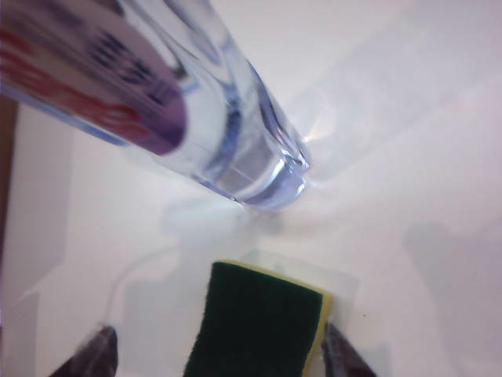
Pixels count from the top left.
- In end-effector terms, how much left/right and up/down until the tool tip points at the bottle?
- Left: 19 mm / up: 57 mm
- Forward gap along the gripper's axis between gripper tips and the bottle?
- Roughly 34 mm
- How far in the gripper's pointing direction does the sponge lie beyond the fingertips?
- Roughly 70 mm
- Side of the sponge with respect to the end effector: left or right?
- Right
